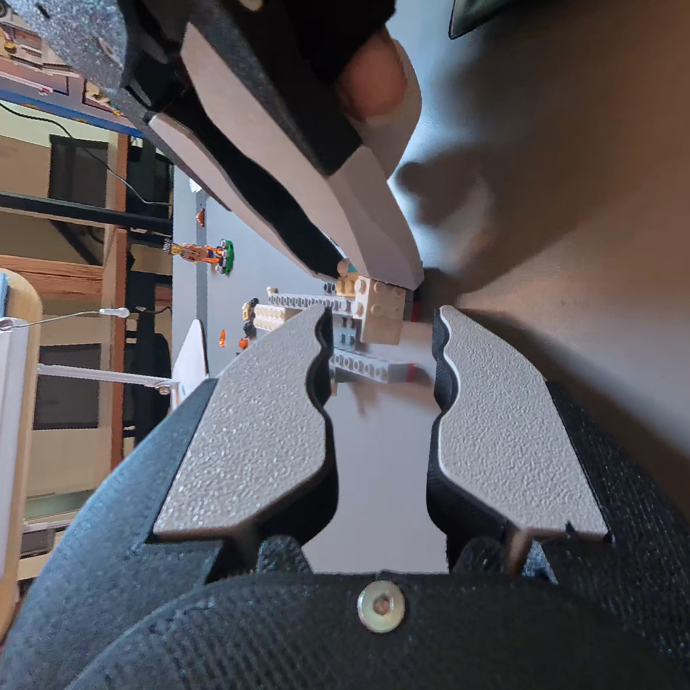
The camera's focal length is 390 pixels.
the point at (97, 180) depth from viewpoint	2.235 metres
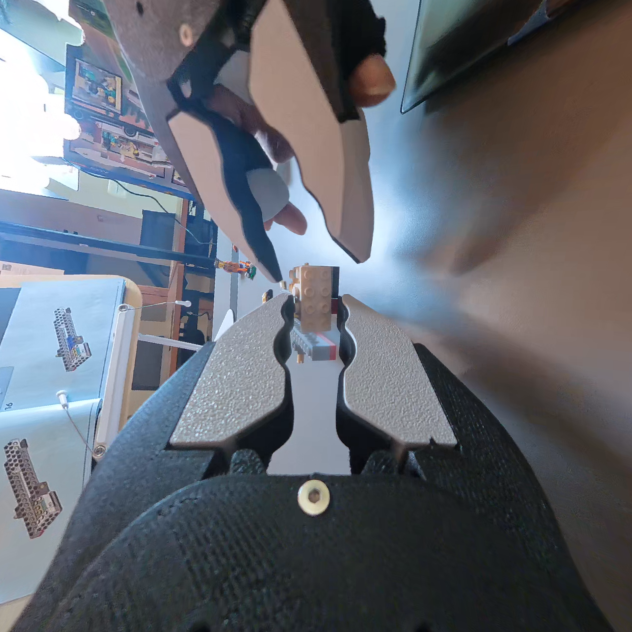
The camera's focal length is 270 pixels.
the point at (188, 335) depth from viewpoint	1.644 metres
